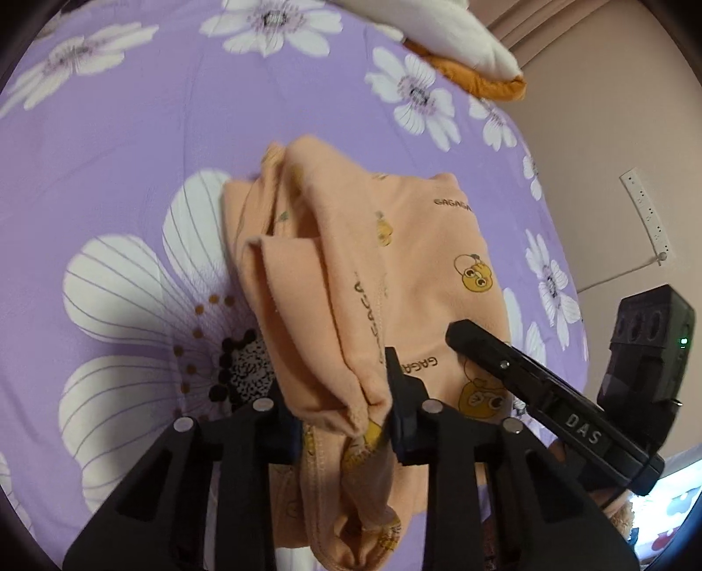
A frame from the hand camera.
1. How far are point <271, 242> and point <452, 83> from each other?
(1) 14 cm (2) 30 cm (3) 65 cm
(3)
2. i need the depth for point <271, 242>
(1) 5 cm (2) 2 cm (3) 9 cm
(3)
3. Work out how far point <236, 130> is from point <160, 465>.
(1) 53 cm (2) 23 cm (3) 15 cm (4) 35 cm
(2)
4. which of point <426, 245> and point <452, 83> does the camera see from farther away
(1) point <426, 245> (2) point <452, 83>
(2)
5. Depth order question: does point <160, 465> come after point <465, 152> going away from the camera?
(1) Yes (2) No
(2)
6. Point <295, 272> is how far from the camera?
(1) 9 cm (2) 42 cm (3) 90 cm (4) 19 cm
(1)
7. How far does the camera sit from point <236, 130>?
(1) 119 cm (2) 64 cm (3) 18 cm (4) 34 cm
(3)
